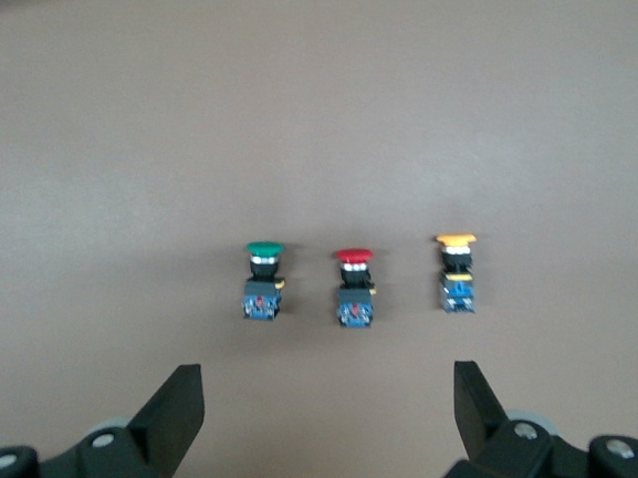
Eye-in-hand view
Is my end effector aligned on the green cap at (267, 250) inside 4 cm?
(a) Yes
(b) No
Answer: (b)
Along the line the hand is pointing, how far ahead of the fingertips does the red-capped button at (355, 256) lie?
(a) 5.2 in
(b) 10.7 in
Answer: (b)
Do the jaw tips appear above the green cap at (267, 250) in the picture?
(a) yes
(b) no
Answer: (b)
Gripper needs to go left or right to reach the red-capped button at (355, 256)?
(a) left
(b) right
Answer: (b)
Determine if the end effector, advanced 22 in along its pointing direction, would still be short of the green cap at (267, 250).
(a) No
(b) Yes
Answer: (a)
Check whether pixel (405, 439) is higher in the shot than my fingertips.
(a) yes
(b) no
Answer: (b)
